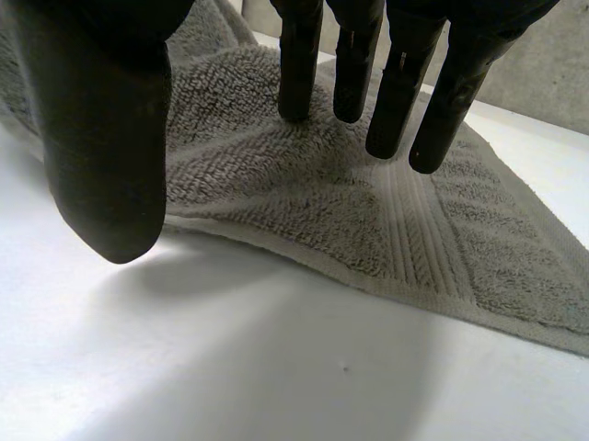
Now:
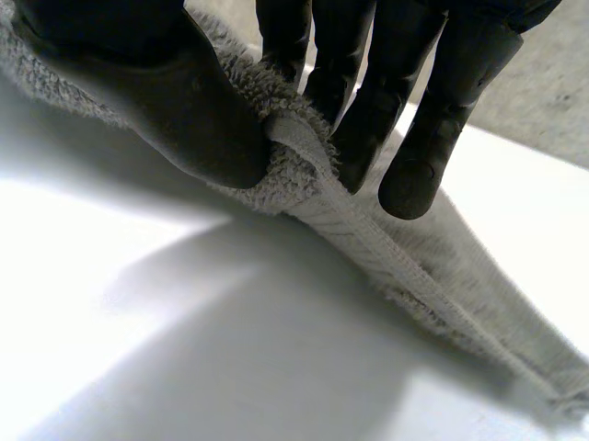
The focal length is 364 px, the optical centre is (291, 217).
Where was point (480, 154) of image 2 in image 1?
[552, 149]
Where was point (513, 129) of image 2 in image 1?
[586, 122]
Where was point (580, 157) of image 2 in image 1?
out of view
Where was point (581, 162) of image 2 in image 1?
out of view
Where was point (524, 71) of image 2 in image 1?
out of view
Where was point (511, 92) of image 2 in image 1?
[585, 84]
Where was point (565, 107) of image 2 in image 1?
out of view
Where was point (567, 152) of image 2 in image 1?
out of view
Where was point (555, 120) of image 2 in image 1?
out of view
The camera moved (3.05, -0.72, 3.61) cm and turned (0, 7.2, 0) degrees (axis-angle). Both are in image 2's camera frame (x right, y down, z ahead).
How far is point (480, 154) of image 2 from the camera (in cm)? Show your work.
Match in image 1: (552, 149)
Lens distortion: small
Without the rotation = (552, 149) rotated by (0, -7.2, 0) degrees = (488, 154)
Disparity in x = 488 - 480 = 8 px, too small to triangulate
Depth: about 44.9 cm
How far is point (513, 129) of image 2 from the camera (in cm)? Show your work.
Match in image 1: (586, 122)
Lens distortion: small
Without the rotation = (586, 122) rotated by (0, -7.2, 0) degrees = (517, 130)
Disparity in x = 517 - 513 = 4 px, too small to triangulate
Depth: about 53.9 cm
